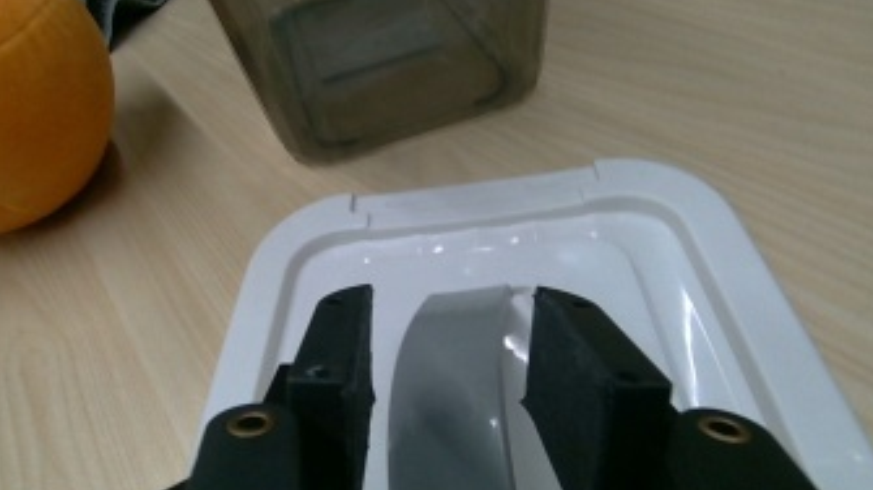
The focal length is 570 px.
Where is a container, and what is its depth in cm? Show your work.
Location: (379, 58)
Opposite edges: (246, 69), (538, 69)
Span in the image = 538 - 246 = 292 px
True span ≈ 12.7 cm
Depth = focal length · true span / span in the image = 570 · 12.7 / 292 = 24.8 cm
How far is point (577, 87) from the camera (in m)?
0.264
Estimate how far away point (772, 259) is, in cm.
18.1
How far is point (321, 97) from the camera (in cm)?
23.4
